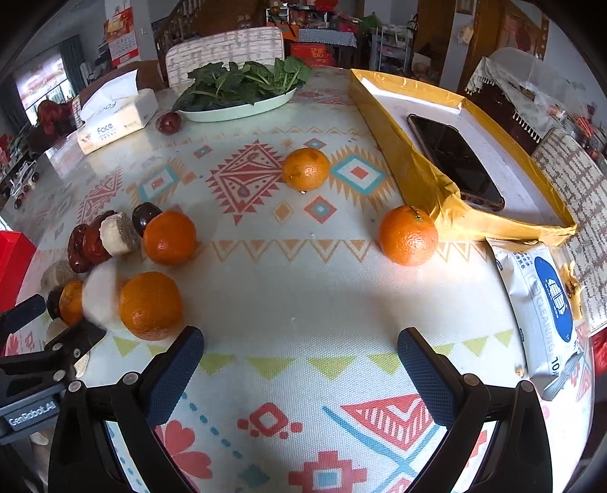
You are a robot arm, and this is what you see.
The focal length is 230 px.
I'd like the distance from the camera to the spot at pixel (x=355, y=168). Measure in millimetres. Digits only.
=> 187
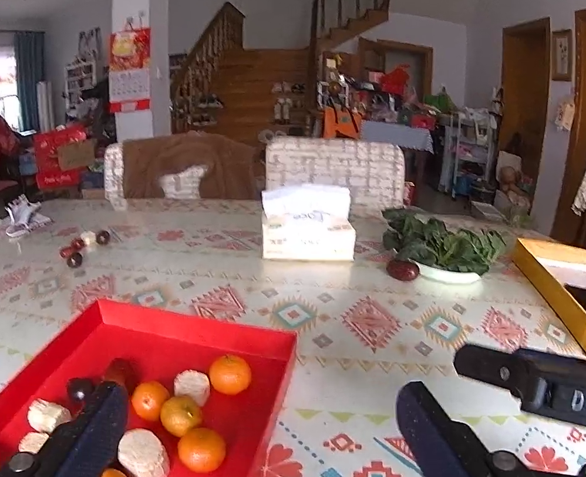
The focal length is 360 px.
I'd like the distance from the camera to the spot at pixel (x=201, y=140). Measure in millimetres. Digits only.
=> 1016
